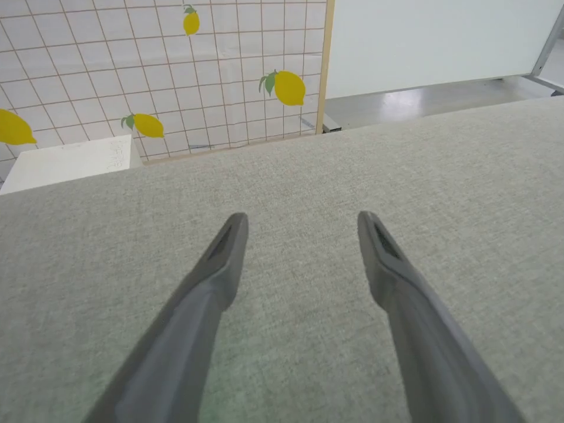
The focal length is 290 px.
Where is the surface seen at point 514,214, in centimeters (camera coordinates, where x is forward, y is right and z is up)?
(15.0, 12.7, -0.2)

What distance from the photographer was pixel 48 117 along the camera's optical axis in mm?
547

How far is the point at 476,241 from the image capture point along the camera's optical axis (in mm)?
135

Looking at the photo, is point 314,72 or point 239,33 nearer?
point 239,33

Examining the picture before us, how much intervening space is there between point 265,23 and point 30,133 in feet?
1.69

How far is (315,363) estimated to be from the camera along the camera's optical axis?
0.10 meters

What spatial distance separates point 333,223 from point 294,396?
0.262ft

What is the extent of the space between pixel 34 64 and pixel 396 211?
647 mm

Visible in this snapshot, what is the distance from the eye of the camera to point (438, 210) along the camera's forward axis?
6.02 inches

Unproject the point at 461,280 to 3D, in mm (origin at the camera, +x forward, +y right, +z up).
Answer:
(119, 76, -29)

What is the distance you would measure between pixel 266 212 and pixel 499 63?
1.42m

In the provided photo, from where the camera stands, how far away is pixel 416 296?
7.1 centimetres

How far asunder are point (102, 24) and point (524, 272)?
65.2cm

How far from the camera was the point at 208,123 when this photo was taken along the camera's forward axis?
0.67 metres

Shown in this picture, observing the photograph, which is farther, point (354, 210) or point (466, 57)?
point (466, 57)

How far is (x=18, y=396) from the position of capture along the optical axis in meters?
0.09

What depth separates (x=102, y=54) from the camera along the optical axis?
50.9cm

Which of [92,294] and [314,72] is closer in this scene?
[92,294]

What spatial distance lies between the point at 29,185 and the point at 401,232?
61.7 centimetres

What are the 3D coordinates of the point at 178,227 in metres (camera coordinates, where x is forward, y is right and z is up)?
(0.145, -0.052, -0.008)

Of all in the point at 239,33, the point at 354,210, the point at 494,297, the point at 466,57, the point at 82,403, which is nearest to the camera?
the point at 82,403

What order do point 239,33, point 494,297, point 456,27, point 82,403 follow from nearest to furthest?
1. point 82,403
2. point 494,297
3. point 239,33
4. point 456,27

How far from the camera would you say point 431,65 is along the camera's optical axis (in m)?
0.98
